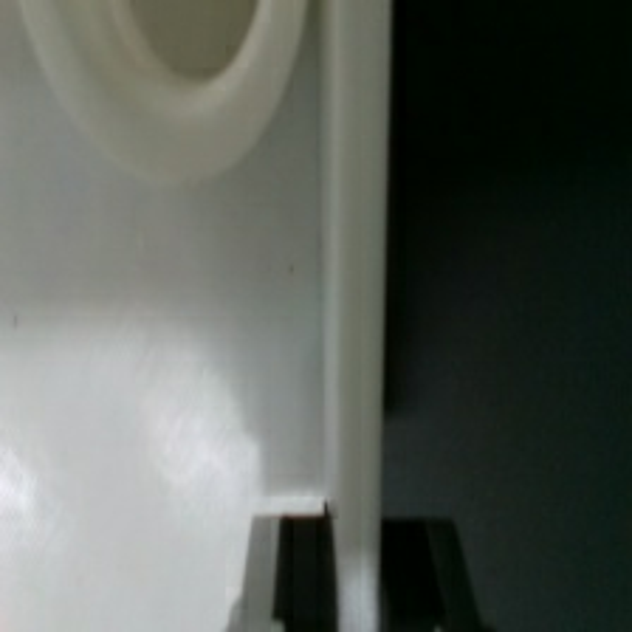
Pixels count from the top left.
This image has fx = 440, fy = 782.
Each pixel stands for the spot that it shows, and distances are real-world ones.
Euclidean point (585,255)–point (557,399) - 0.9 in
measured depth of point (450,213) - 4.2 in
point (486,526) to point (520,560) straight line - 0.5 in
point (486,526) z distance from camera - 4.9 in
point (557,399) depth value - 4.6 in
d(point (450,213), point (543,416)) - 1.7 in
